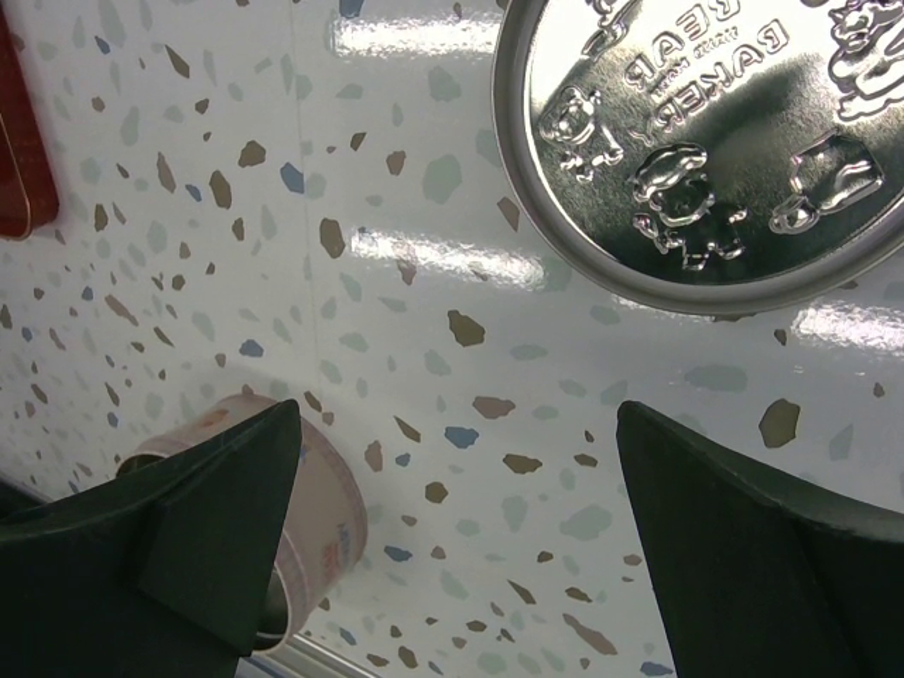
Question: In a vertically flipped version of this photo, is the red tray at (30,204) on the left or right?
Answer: left

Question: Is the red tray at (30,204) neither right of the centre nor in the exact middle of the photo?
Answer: yes

